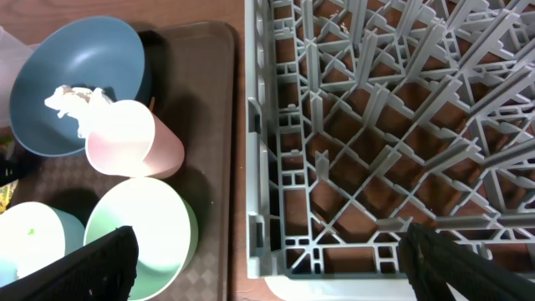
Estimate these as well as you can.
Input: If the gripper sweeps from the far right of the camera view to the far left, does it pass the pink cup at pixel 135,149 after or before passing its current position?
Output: after
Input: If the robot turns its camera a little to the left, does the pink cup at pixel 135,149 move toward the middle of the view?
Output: yes
